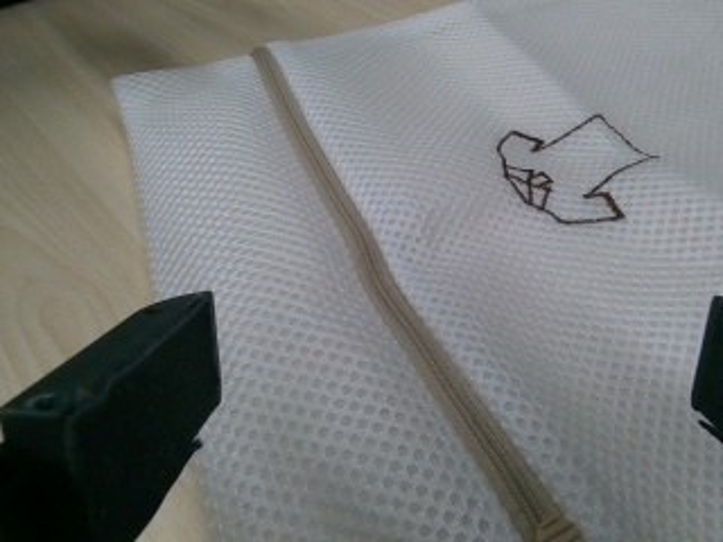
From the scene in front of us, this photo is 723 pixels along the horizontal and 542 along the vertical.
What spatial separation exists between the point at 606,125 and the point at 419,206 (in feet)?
0.32

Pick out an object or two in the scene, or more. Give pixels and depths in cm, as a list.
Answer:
- beige zipper (380,272): 17.0 cm

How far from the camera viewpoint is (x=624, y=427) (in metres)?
0.13

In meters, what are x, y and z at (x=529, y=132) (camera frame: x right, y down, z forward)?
(0.075, -0.061, 0.211)

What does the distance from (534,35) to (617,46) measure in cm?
4.4

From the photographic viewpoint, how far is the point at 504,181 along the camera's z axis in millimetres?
191

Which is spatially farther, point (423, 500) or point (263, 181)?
point (263, 181)

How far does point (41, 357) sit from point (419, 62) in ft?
0.65

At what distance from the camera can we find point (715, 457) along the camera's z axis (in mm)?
120

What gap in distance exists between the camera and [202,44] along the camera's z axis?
0.925ft

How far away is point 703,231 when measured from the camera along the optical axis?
0.17 metres

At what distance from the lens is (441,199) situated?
0.615 ft

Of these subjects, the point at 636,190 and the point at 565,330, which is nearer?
the point at 565,330

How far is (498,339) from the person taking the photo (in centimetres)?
14.9

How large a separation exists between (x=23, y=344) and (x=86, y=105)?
138 mm

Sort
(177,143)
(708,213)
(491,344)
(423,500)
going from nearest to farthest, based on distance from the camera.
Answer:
(423,500), (491,344), (708,213), (177,143)

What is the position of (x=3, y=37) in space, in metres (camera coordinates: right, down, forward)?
(-0.206, -0.136, 0.304)

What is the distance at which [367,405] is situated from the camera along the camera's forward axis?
0.14 m
